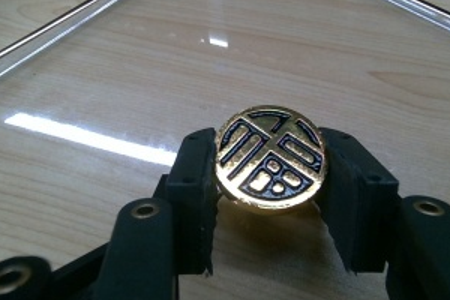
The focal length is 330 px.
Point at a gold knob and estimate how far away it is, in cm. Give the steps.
Position in the image: (270, 167)
Edges: (215, 159), (326, 159)
Apparent size = 326 - 215 = 111 px
Actual size ≈ 2.9 cm
Depth = focal length * actual size / apparent size = 330 * 2.9 / 111 = 8.6 cm
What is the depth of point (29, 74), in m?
0.147
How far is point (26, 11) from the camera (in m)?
0.170
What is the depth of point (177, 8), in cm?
17.0
